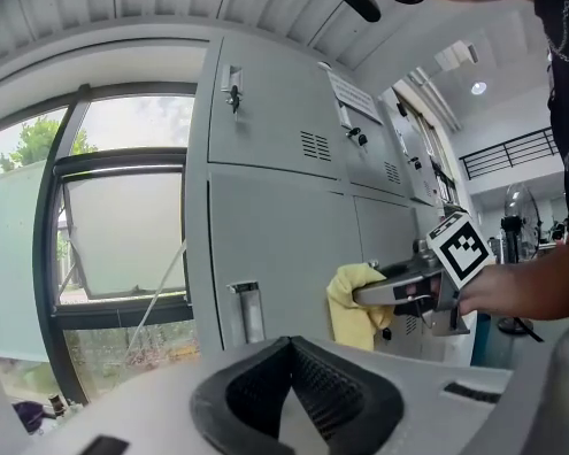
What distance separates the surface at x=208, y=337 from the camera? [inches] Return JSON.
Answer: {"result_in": 7.5}
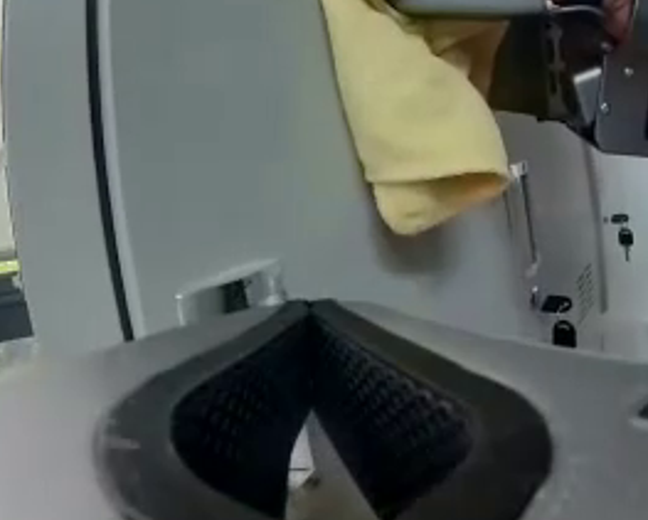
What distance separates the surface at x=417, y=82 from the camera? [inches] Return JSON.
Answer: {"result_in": 6.2}
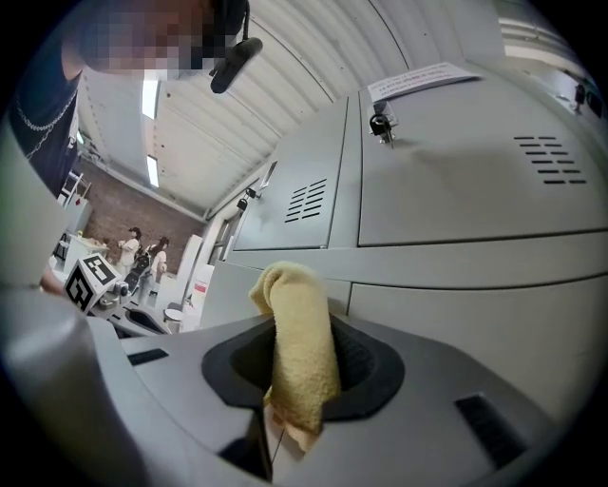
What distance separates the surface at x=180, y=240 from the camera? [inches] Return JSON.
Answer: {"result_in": 140.7}
